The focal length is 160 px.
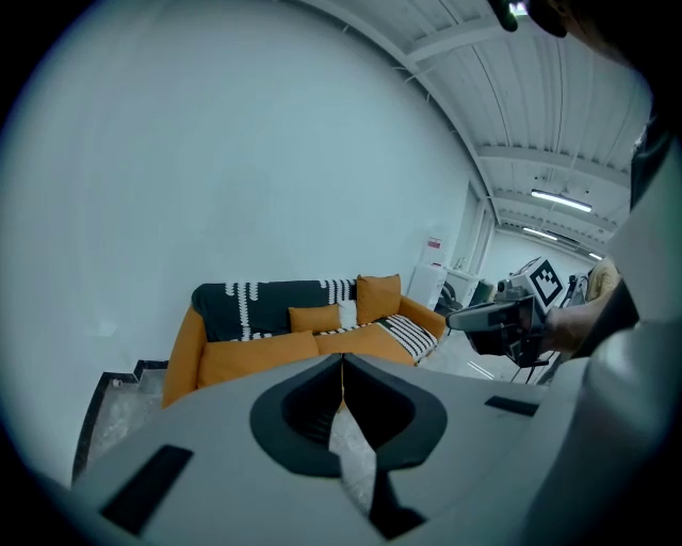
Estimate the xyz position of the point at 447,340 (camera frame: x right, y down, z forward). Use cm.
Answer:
(143.3, 88.2, 178.7)

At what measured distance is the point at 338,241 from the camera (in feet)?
3.755

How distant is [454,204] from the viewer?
1.944 meters

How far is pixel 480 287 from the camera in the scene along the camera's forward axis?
2.704 meters

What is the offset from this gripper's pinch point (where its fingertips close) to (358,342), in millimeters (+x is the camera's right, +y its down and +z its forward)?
(105, 319, 711)

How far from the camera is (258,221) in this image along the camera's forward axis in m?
0.825

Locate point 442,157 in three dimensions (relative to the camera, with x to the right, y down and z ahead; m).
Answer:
(1.278, -1.416, 1.503)

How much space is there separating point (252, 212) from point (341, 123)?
84.0 centimetres

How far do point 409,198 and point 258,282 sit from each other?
1487 millimetres

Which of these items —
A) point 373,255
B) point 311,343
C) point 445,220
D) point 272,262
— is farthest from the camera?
point 445,220

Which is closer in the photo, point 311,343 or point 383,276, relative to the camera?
point 311,343

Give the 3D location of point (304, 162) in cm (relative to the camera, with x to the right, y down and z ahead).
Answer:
(-19.8, -66.1, 84.0)

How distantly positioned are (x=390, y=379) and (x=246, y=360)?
66.2 cm

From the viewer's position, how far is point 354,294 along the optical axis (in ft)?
4.184

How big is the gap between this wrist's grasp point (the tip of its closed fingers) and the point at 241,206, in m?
0.923

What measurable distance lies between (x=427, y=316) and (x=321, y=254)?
1006 millimetres

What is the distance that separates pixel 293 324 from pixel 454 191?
2602 mm

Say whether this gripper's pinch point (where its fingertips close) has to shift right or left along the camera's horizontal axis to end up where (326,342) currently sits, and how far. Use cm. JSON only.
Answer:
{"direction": "left", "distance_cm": 6.4}

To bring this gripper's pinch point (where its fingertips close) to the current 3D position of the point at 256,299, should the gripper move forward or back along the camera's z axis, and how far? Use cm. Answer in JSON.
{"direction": "forward", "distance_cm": 77.1}

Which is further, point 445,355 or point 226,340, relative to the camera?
point 445,355

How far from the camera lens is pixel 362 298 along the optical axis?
46.26 inches

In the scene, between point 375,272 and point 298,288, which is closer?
point 298,288

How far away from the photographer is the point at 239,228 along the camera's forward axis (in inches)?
30.81

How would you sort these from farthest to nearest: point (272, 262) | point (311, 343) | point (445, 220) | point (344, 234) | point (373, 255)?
point (445, 220) → point (373, 255) → point (344, 234) → point (272, 262) → point (311, 343)

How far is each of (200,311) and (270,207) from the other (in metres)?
0.686

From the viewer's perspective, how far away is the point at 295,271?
1.042 m

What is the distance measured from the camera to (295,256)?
3.316 ft
